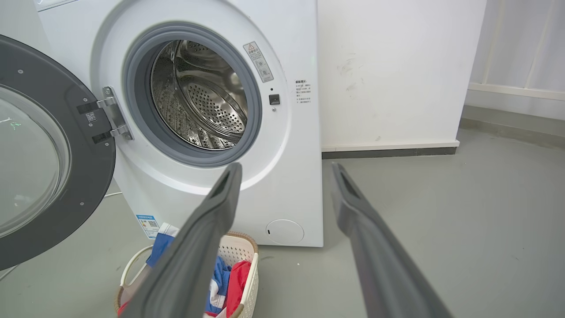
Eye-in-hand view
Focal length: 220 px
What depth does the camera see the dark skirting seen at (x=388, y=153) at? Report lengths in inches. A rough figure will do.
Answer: 44
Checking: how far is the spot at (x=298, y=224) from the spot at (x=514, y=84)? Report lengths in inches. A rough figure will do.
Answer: 64
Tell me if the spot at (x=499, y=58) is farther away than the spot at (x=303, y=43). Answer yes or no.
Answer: yes
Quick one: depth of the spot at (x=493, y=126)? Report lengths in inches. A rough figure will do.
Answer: 47
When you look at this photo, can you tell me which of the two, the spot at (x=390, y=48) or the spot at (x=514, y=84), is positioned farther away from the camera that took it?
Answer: spot at (x=514, y=84)
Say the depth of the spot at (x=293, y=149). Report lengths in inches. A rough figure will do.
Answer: 20
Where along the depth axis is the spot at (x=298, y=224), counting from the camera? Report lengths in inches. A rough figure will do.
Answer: 25
